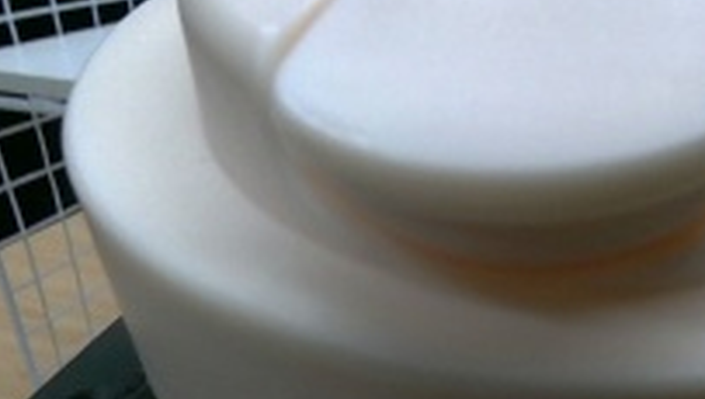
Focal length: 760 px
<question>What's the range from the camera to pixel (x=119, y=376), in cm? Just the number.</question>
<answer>7.5</answer>
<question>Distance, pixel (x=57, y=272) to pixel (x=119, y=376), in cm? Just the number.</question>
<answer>58.1</answer>
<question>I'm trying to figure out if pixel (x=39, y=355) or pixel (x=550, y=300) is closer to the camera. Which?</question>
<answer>pixel (x=550, y=300)</answer>
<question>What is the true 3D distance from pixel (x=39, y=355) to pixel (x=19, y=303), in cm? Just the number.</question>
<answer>8.3</answer>
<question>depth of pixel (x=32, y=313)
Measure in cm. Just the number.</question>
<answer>56.7</answer>
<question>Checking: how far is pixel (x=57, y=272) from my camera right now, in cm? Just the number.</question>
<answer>62.0</answer>
